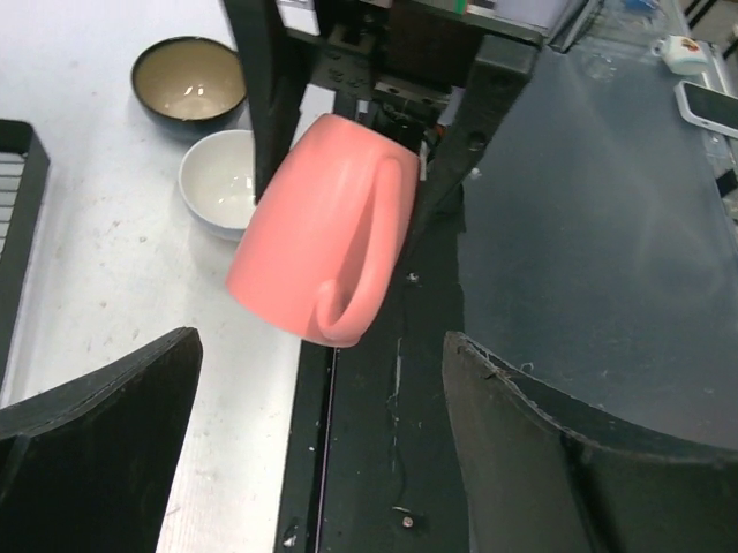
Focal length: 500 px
What's the depth of pixel <50, 70> in this frame?

roughly 56.8 centimeters

Pixel <58, 309> is how far from pixel <720, 196>?

roughly 83.3 centimeters

Distance of pixel <5, 60> relative to pixel <592, 144>?

roughly 75.4 centimeters

